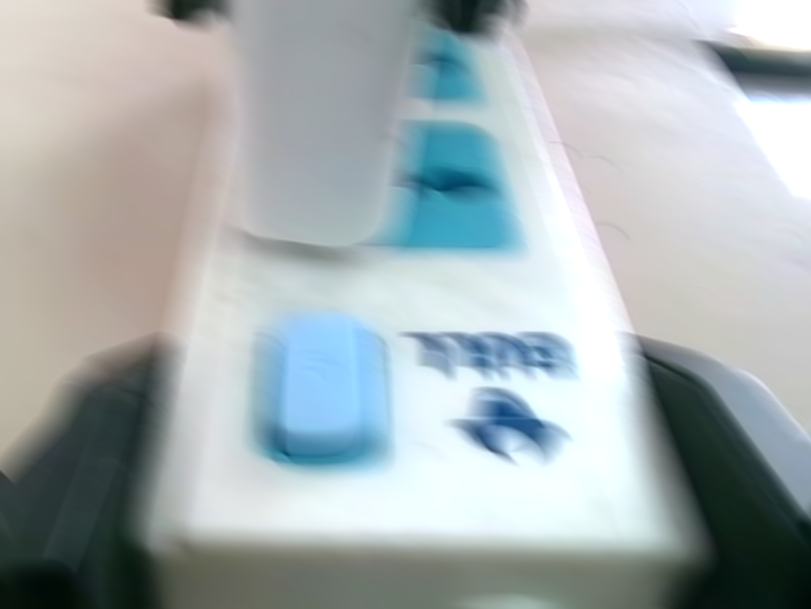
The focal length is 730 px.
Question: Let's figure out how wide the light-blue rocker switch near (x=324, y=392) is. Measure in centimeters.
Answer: ~1.2 centimeters

